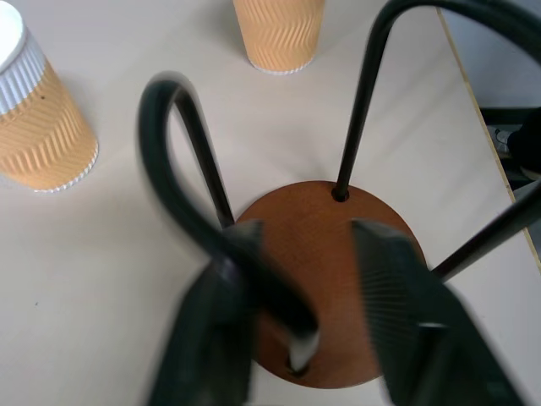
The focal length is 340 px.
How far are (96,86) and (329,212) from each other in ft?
0.682

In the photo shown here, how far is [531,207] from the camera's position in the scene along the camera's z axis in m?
0.077

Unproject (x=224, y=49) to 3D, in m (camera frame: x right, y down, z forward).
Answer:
(-0.038, -0.127, 0.270)

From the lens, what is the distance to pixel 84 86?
0.855 feet

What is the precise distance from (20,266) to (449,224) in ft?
0.829

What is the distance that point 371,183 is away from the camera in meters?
0.206

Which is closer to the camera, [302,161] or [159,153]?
[159,153]

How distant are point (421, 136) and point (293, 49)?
0.106m

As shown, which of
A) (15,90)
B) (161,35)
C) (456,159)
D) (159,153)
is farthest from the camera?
(161,35)

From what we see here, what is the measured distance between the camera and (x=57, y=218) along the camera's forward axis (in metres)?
0.209

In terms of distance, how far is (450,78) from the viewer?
0.243m

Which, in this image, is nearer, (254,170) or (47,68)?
(47,68)

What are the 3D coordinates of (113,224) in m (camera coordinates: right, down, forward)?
(-0.097, 0.012, 0.205)

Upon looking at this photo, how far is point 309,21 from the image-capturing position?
217mm

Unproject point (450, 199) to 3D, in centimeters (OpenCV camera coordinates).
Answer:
(10.8, -0.3, 19.8)

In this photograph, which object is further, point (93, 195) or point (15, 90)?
point (93, 195)

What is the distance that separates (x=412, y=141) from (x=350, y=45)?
0.332 feet

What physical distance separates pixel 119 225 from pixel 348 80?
189 millimetres

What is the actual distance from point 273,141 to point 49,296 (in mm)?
163

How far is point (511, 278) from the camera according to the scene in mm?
175

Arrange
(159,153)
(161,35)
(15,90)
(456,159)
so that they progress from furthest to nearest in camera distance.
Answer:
1. (161,35)
2. (456,159)
3. (15,90)
4. (159,153)

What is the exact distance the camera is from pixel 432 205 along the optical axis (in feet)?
0.645

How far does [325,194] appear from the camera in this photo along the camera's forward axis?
19.4cm
